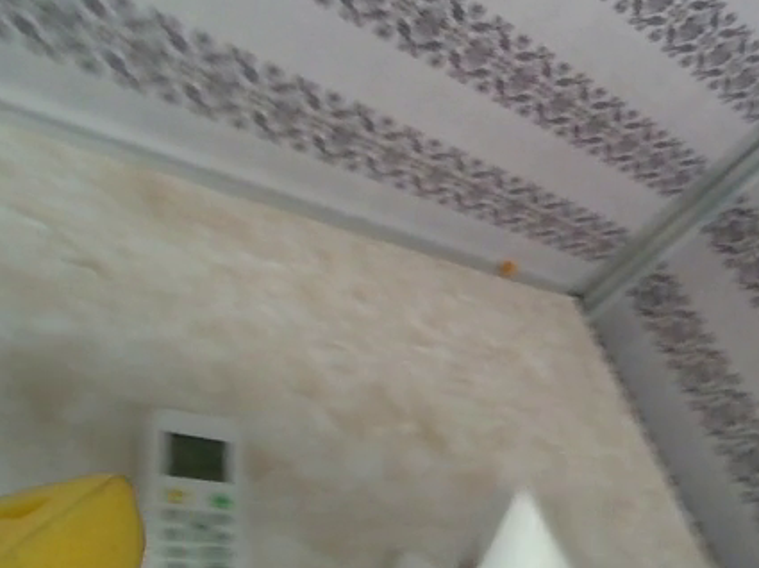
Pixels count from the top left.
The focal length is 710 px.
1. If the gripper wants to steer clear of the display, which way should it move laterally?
Right.
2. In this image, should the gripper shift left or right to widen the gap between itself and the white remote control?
Right.
